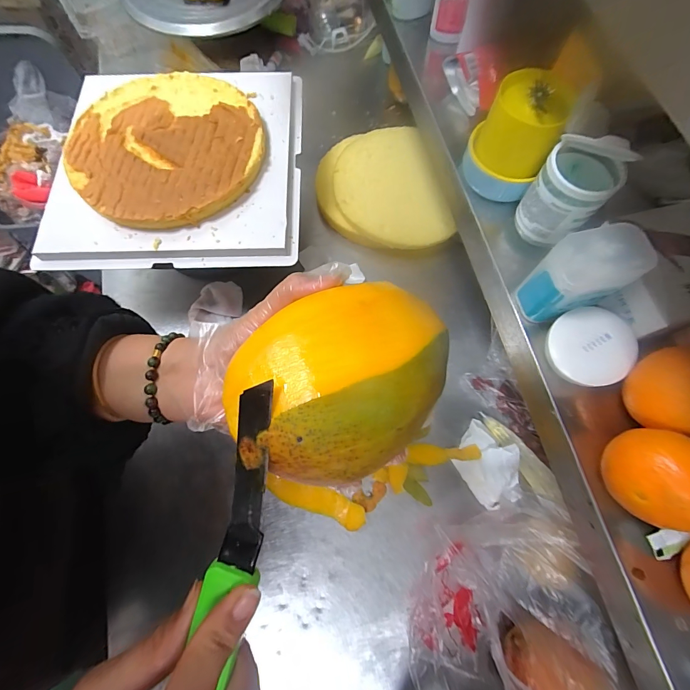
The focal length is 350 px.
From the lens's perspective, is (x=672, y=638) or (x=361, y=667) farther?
(x=361, y=667)

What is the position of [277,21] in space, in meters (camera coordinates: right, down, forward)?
(-0.140, -0.664, 0.726)

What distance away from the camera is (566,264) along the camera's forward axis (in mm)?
268

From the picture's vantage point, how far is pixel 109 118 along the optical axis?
458mm

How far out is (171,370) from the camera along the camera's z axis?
0.258 meters

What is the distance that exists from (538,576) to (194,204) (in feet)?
1.679

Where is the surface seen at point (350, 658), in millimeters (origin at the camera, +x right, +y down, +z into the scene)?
(6, 371, 418)

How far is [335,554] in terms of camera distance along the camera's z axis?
454mm

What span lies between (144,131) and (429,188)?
427 mm

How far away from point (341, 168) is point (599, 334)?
1.592 feet

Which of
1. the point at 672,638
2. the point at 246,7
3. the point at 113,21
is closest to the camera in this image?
the point at 672,638

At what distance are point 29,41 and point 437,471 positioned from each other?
1331mm

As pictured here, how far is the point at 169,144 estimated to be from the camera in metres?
0.440

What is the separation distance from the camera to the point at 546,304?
0.975 ft

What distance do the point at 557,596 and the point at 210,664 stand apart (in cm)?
29.2

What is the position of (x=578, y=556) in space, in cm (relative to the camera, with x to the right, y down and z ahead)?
(21.1, 19.2, 32.0)

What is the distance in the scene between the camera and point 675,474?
22.8 cm

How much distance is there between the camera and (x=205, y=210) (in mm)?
417

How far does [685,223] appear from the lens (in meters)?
0.294

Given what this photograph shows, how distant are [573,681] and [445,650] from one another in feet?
0.503

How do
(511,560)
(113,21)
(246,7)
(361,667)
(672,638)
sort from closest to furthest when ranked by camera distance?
(672,638) → (511,560) → (361,667) → (246,7) → (113,21)

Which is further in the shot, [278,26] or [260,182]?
[278,26]
